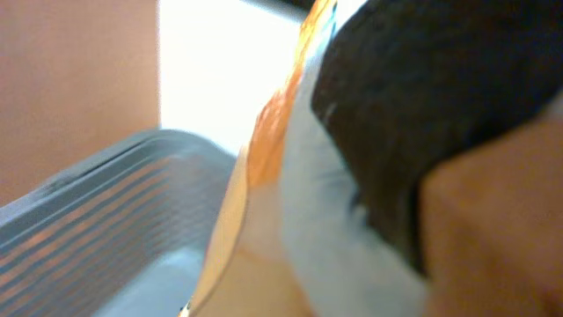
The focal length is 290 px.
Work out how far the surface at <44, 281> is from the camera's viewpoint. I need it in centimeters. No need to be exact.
Somewhere near 30cm.

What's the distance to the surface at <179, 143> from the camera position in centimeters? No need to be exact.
That's 37cm.

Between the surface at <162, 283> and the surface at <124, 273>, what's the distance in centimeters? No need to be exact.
About 7cm apart.

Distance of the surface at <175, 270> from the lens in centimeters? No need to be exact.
Maybe 48cm.

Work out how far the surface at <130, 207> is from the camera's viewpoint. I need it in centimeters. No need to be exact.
37cm.

